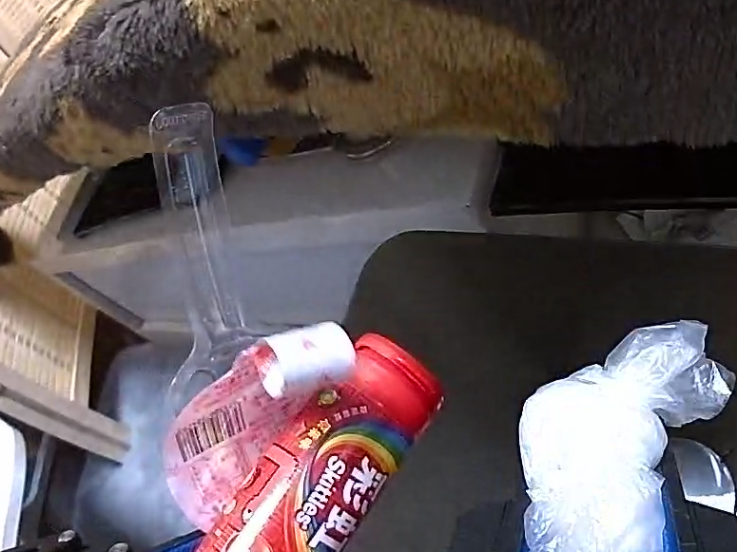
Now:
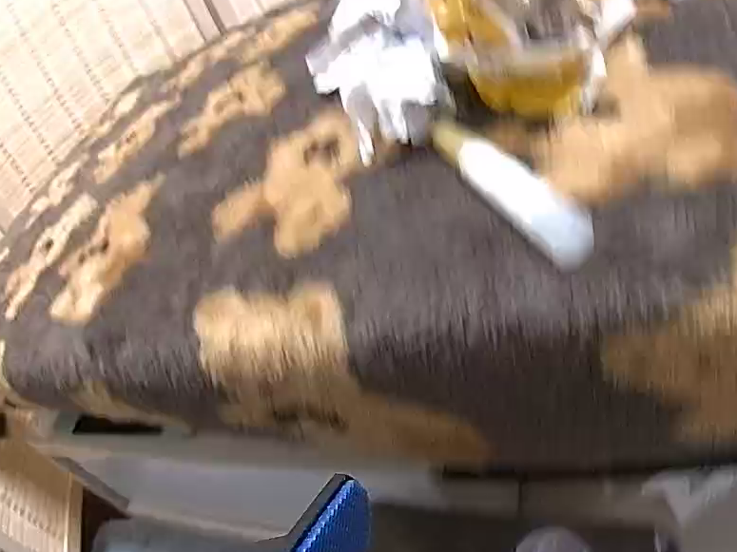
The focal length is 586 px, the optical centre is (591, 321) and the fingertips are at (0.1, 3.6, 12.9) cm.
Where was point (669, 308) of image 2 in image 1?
out of view
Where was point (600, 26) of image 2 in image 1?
out of view
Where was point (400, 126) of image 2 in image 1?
out of view
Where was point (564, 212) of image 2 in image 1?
out of view
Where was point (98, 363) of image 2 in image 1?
[74, 70]
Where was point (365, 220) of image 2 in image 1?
out of view
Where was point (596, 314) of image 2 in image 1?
out of view
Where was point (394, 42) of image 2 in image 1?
out of view
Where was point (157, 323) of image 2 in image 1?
out of view
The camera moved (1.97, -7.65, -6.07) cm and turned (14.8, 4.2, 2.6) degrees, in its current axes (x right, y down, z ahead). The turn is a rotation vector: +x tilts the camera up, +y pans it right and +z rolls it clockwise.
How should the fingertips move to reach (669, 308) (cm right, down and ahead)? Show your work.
In image 1: out of view, so can't triangulate
Depth by eye ≈ 16.6 cm
Right of the camera = (x − centre x) × depth ÷ focal length = (669 − 591) × 16.6 ÷ 586 = 2.2 cm
Down from the camera = (y − centre y) × depth ÷ focal length = (308 − 321) × 16.6 ÷ 586 = -0.4 cm
Offset = (right, down, depth) − fingertips = (2.2, -0.4, 16.6) − (0.1, 3.6, 12.9) = (2.1, -4.0, 3.7) cm
Between the fingers? no
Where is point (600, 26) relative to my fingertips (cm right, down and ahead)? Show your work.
In image 1: out of view, so can't triangulate
Depth by eye ≈ 26.5 cm
Right of the camera ≈ 0.4 cm
Down from the camera ≈ -14.7 cm
Offset = (right, down, depth) − fingertips = (0.4, -14.7, 26.5) − (0.1, 3.6, 12.9) = (0.3, -18.3, 13.6) cm
Between the fingers? no
